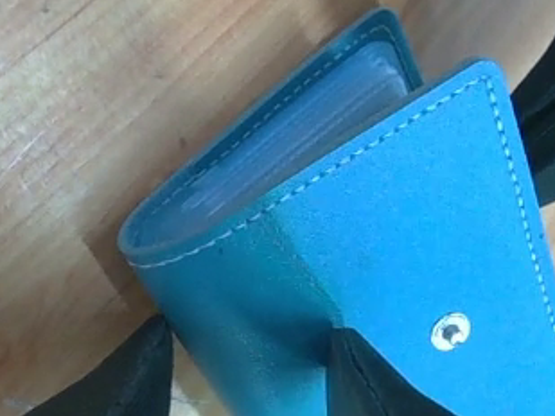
Depth comparison between the metal snap stud at (453, 329) and point (40, 2): which is farther? Answer in a sentence.
Looking at the metal snap stud at (453, 329) and point (40, 2), the one further back is the metal snap stud at (453, 329).
I'd like the distance from the camera to the holder at (410, 244). Answer in a sentence.
The distance between the lens and the holder at (410, 244) is 145 mm.
Is point (171, 176) less than 60 mm away from where the picture was taken? Return a boolean.
False
How far off is point (502, 185) from whoever took this picture? Tell me briefly.
In camera coordinates, point (502, 185) has a depth of 147 mm.
Guess how far point (536, 183) is from the lens. Tell me briefly.
Looking through the camera, point (536, 183) is about 161 mm away.
What's the distance from my viewpoint to point (36, 153)? Tell me briefly.
The z-distance from the camera to point (36, 153) is 128 mm.
How far does point (433, 208) lie from the point of view of this shot? Answer in a sentence.
The distance between the camera and point (433, 208) comes out to 144 mm.
